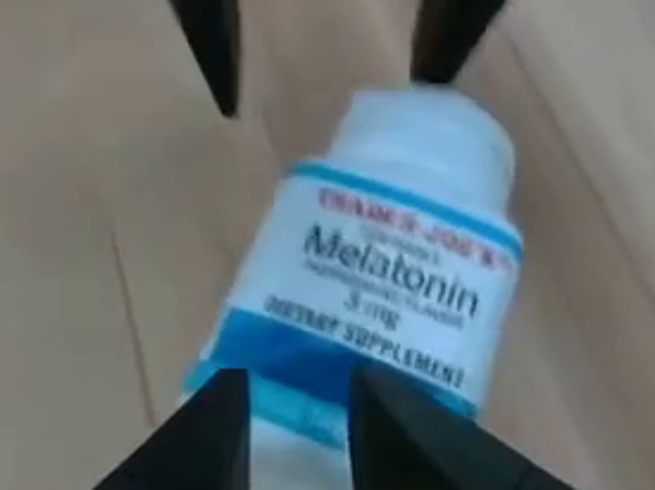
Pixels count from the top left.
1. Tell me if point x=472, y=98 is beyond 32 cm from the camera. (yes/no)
no
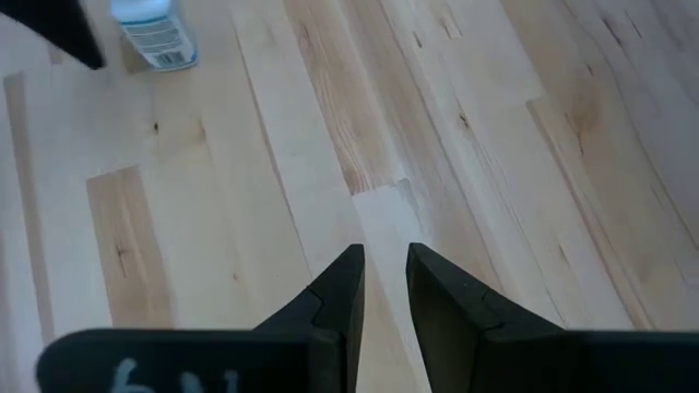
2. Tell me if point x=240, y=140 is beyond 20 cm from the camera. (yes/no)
yes
